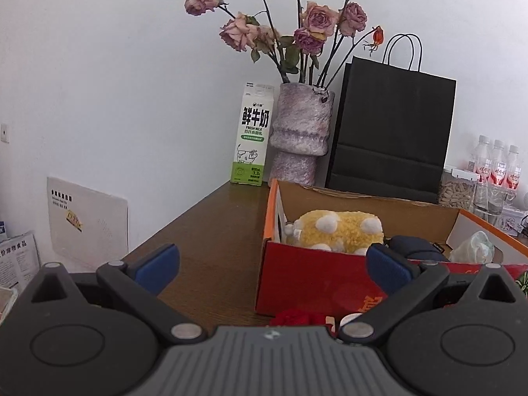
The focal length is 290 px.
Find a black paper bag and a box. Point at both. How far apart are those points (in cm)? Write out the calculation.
Black paper bag: pixel (394, 116), depth ~ 59.3 cm
Box: pixel (250, 148), depth ~ 65.8 cm
Gap across the image ~ 32.1 cm
Depth gap = 65.8 - 59.3 = 6.5 cm
Distance = sqrt(gap across the image**2 + depth gap**2) = sqrt(32.1**2 + 6.5**2) = 32.8 cm
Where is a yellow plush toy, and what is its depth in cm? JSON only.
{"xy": [335, 232], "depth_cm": 29.3}
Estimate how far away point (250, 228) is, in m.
0.423
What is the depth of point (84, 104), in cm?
81.8
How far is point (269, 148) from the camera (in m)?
0.682
